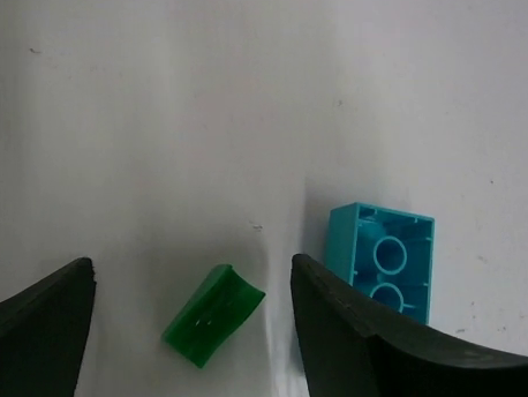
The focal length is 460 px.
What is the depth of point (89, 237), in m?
0.155
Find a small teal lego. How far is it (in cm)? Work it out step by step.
Location: (379, 247)
Edges: (327, 250), (431, 271)
Size in the image = √((431 - 327)² + (271 - 250)²) = 106 px
True size ≈ 3.6 cm
Depth = focal length · true size / size in the image = 460 · 3.6 / 106 = 15.6 cm
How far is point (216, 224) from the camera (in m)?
0.165
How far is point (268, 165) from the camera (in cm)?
17.3
